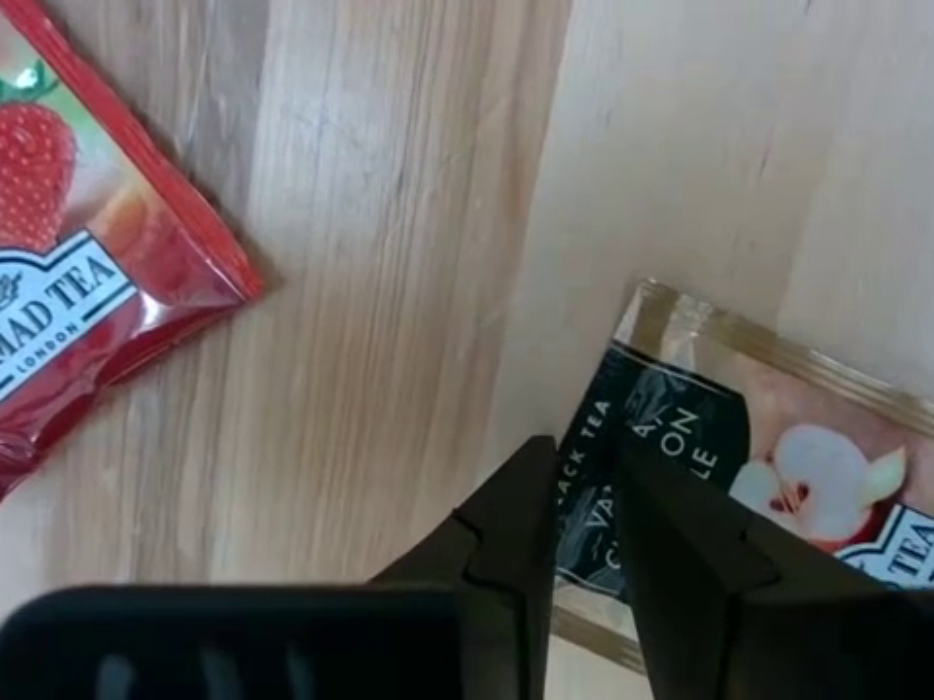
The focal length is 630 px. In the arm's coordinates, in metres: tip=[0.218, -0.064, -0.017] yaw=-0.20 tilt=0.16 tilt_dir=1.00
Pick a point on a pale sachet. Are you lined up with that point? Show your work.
Pale sachet: at (820, 492)
Where the gripper would land: (589, 465)
Error right in the image: about 0.038 m
Error up in the image: about -0.003 m
Image right, in the arm's axes = (cos(yaw), sin(yaw)) = (cos(-0.20), sin(-0.20)) = (0.980, -0.199)
Image up, in the arm's axes = (-sin(yaw), cos(yaw)) = (0.199, 0.980)
Move = error right * image right + error up * image up = 0.038 * (0.980, -0.199) + (-0.003) * (0.199, 0.980) = (0.037, -0.011) m
Goal = tip + move = (0.218, -0.064) + (0.037, -0.011) = (0.255, -0.075) m
Distance to move = sqrt(0.037^2 + (-0.011)^2) = 0.039 m
Lined up (within 0.02 m)? 0.039 >= 0.02, so no
